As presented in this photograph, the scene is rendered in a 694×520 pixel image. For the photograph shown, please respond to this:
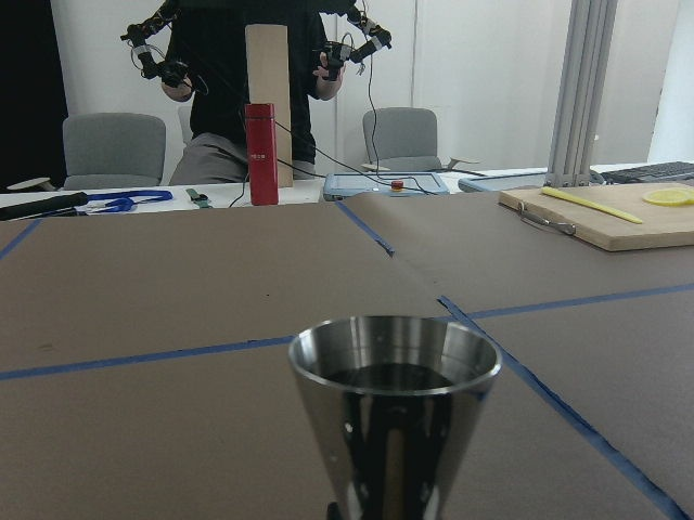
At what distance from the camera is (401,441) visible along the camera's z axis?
0.456ft

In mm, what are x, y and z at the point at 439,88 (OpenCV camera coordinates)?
(496, -943, 2720)

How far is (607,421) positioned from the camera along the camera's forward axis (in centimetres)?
28.3

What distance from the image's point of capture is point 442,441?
0.142 meters

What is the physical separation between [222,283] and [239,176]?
1.212m

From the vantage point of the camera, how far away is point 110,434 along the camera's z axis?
0.272 m

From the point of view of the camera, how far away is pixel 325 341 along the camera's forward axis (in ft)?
0.568

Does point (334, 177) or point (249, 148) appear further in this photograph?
point (334, 177)

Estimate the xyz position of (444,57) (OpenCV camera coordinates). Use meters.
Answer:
(0.510, -1.087, 2.670)

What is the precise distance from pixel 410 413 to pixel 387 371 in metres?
0.040

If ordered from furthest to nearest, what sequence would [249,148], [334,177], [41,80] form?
[41,80] > [334,177] > [249,148]

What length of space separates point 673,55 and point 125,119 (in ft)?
7.897

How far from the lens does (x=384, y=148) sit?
2505 millimetres

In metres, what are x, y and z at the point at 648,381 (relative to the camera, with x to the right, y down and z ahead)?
(0.192, 0.076, 0.320)

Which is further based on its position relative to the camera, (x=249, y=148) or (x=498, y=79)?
(x=498, y=79)

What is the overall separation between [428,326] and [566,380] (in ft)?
0.623

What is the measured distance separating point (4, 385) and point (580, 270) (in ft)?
1.608

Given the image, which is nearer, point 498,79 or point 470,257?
point 470,257

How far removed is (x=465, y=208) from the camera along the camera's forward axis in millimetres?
724

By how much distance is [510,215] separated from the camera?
0.694 m

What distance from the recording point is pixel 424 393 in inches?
5.28

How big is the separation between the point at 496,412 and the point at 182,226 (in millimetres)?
470

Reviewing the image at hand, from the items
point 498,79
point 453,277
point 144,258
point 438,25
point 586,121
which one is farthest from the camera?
point 498,79
